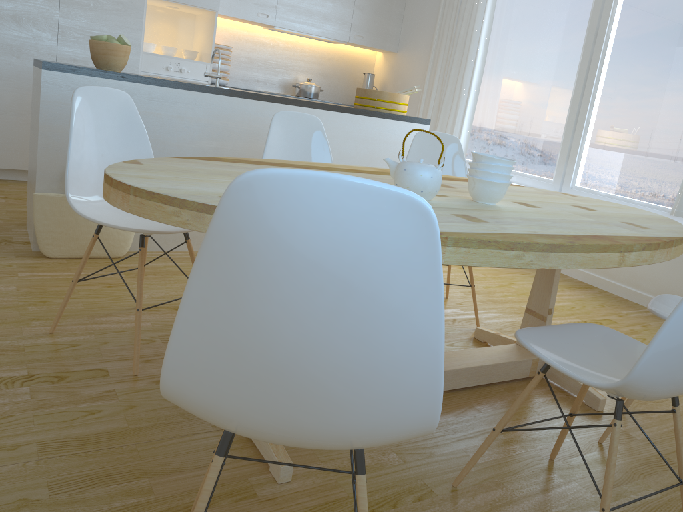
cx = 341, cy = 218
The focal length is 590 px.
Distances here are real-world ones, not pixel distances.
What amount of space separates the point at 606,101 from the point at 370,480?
3.50 m

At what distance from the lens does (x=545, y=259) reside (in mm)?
1448

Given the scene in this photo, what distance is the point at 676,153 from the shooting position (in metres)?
3.74

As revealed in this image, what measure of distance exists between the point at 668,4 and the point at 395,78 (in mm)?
2813

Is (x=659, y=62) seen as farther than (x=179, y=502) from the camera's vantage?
Yes

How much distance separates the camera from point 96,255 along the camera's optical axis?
304 cm

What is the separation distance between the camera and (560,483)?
1.73 meters

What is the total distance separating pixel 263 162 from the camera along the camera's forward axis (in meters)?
2.13

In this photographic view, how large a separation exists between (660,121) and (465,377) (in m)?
2.60

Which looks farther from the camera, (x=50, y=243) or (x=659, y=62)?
(x=659, y=62)

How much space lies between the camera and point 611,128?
4133mm

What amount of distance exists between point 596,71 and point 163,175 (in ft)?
11.9

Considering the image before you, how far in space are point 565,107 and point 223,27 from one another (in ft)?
10.4

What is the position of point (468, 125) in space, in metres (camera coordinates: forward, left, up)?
(5.14, -1.11, 0.81)

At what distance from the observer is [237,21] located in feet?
18.0

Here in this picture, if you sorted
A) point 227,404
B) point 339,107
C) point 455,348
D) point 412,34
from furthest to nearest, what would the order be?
point 412,34
point 339,107
point 455,348
point 227,404

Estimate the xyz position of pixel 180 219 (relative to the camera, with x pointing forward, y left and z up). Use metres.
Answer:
(1.30, 0.36, 0.00)

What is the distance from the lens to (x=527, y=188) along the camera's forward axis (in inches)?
106

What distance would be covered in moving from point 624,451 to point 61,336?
1.99 metres

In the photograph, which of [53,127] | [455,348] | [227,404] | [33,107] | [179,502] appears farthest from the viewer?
[33,107]

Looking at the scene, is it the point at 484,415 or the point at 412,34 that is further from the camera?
the point at 412,34

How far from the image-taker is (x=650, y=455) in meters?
1.96

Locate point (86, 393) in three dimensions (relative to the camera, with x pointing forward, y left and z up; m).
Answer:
(1.80, 0.78, -0.53)
